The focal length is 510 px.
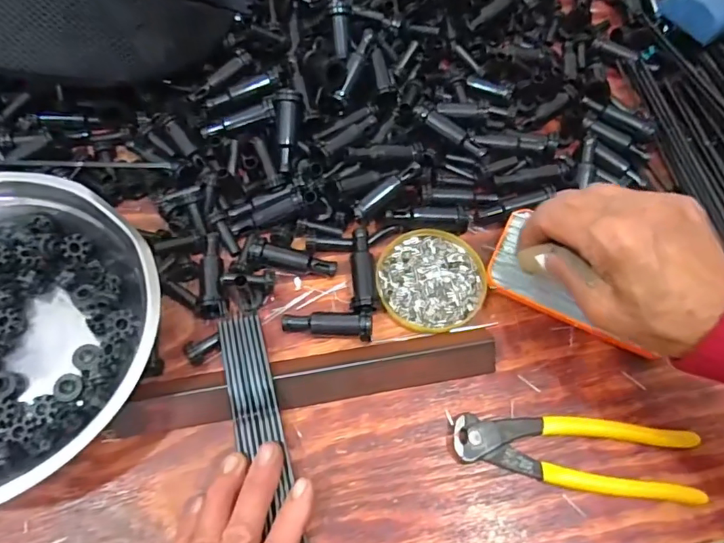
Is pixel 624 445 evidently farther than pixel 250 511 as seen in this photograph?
Yes

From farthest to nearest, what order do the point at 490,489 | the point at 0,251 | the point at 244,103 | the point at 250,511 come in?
the point at 244,103
the point at 0,251
the point at 490,489
the point at 250,511

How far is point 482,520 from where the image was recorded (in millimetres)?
330

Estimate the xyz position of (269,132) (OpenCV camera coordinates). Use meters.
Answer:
(-0.078, -0.117, 0.426)

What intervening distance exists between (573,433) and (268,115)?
340 mm

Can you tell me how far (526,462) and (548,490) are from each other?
0.023m

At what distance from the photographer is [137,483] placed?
0.337m

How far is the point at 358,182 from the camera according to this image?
397mm

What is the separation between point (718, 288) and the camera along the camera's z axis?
0.261 metres

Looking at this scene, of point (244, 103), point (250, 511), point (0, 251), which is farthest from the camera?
point (244, 103)

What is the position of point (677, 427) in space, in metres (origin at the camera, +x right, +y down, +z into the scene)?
(0.224, 0.111, 0.359)

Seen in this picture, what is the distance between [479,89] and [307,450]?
0.347 m

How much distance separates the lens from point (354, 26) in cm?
46.4

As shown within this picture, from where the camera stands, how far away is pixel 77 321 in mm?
375

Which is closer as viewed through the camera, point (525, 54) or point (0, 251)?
point (0, 251)

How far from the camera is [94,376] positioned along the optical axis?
0.350 metres

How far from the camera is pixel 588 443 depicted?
1.144ft

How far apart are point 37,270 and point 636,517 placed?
45.5cm

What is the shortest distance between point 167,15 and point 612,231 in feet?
1.253

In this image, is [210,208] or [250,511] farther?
[210,208]

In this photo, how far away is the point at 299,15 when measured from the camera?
48.0 centimetres

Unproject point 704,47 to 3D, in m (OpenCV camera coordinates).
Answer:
(0.318, -0.209, 0.471)

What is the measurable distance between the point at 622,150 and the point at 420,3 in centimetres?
23.0
